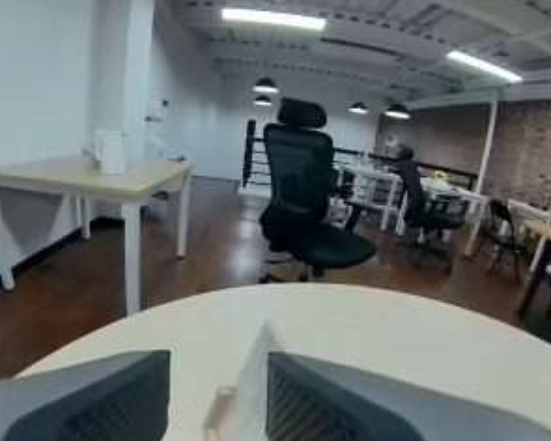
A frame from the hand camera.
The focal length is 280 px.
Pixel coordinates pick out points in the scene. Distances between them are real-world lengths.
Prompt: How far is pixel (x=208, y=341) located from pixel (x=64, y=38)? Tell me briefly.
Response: Somewhere around 2.22 m.

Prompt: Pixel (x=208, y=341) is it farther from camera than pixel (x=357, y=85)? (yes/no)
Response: No.

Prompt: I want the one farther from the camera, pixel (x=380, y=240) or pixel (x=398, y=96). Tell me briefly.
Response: Pixel (x=398, y=96) lies farther out.

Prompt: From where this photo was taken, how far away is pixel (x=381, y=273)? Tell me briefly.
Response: About 2.47 m from the camera.

